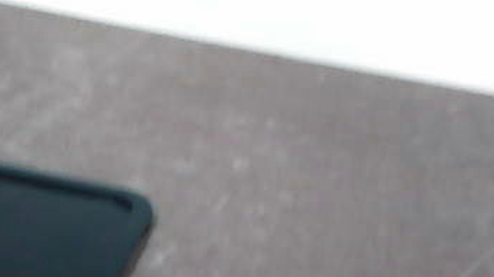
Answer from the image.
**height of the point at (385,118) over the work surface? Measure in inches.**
0.0

